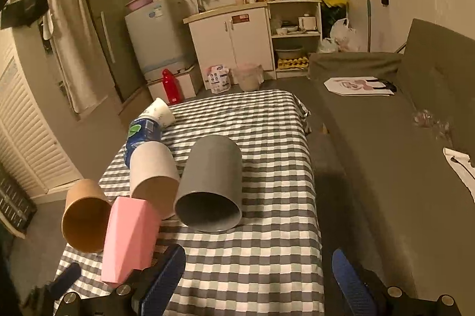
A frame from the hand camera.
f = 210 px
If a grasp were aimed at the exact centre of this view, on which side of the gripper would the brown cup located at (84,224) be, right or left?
left
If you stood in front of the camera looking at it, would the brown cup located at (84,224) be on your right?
yes
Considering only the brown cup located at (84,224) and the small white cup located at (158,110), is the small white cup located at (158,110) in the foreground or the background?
the background
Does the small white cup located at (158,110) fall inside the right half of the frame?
no
